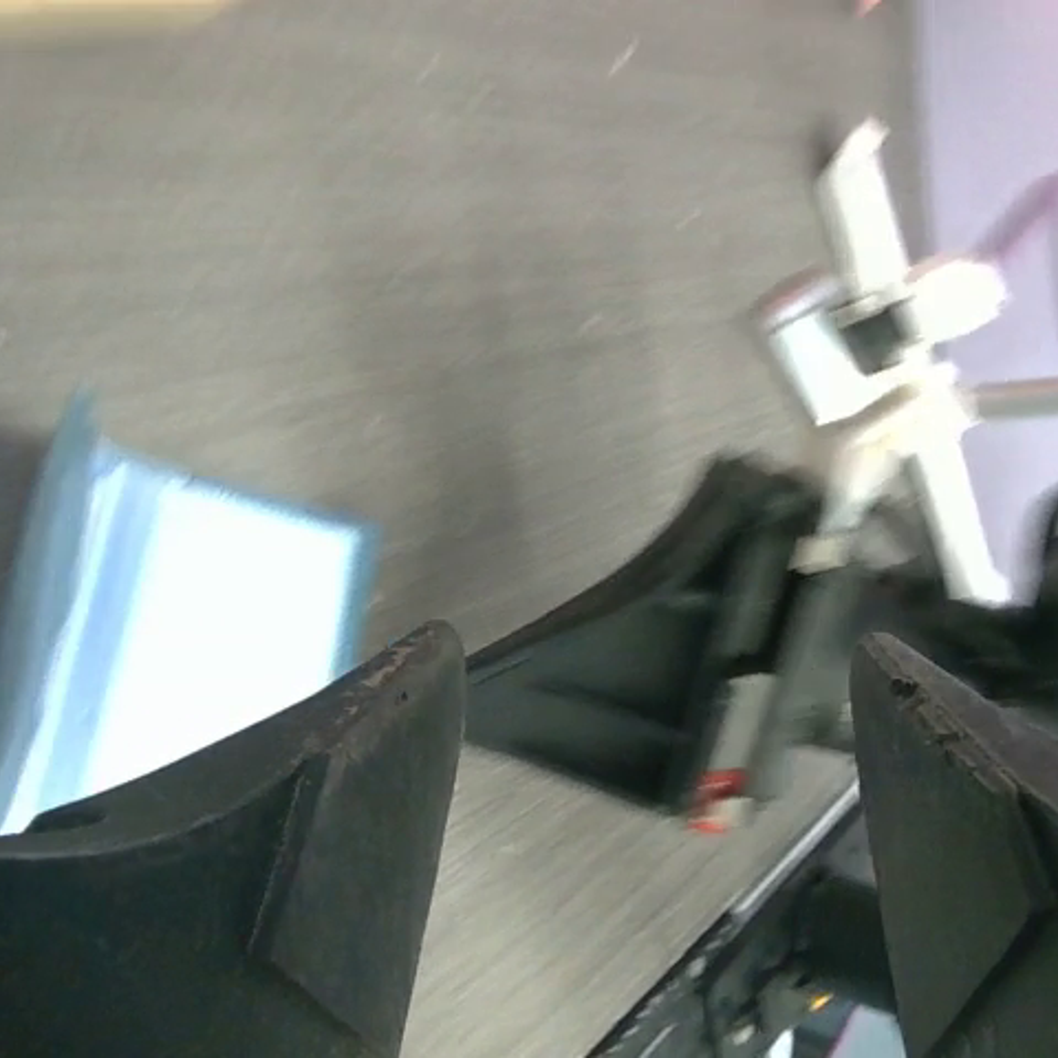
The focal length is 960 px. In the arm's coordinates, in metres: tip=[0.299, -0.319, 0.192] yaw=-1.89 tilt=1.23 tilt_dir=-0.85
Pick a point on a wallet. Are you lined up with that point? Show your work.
Wallet: pixel (175, 642)
Going straight down, the gripper lands at: (166, 634)
Gap right in the image ~ 0.003 m
Gap up in the image ~ -0.002 m
Image right, in the arm's axes = (cos(yaw), sin(yaw)) = (cos(-1.89), sin(-1.89)) = (-0.314, -0.949)
Image up, in the arm's axes = (-sin(yaw), cos(yaw)) = (0.949, -0.314)
Move = gap right * image right + gap up * image up = 0.003 * (-0.314, -0.949) + (-0.002) * (0.949, -0.314) = (-0.003, -0.002) m
New position = tip + move = (0.299, -0.319) + (-0.003, -0.002) = (0.296, -0.321) m
Length of the move = sqrt((-0.003)**2 + (-0.002)**2) = 0.004 m
Lined up (within 0.02 m)? 0.004 < 0.02, so yes
